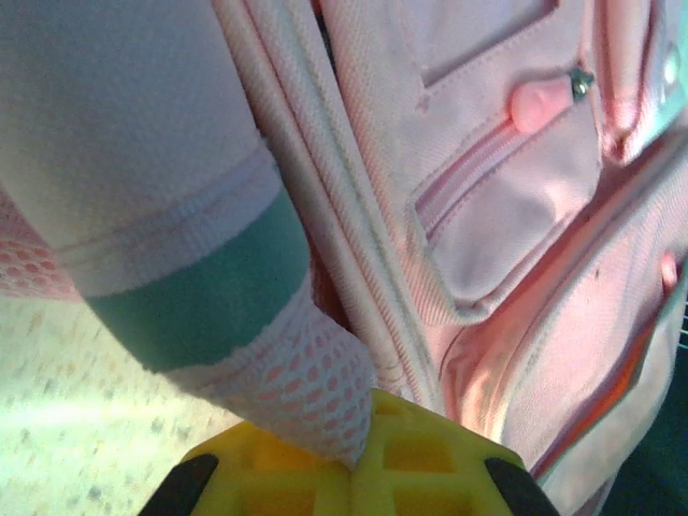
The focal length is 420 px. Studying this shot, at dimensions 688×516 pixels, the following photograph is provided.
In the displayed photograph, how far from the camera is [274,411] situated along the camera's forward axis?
61mm

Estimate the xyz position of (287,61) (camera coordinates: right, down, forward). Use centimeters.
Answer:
(-1.1, -3.6, 7.8)

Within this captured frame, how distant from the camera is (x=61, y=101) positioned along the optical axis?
0.158 feet

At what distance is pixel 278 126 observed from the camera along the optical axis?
8.1 cm

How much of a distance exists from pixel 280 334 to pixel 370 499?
25mm

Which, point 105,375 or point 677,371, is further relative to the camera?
point 677,371

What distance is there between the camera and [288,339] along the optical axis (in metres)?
0.062

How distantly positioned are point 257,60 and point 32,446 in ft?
0.420

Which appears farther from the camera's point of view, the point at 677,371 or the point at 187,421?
the point at 677,371

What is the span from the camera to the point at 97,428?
134 mm

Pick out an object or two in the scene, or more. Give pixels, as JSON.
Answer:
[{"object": "bag", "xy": [505, 215]}]

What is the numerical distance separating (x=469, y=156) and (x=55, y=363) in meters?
0.137

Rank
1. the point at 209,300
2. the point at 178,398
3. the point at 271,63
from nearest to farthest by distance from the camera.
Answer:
1. the point at 209,300
2. the point at 271,63
3. the point at 178,398

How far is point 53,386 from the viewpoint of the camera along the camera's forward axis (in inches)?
4.78

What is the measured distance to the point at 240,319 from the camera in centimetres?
5.9

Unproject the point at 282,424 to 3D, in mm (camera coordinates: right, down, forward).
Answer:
(-9, 25, 61)

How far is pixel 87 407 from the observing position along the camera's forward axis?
13.0 cm
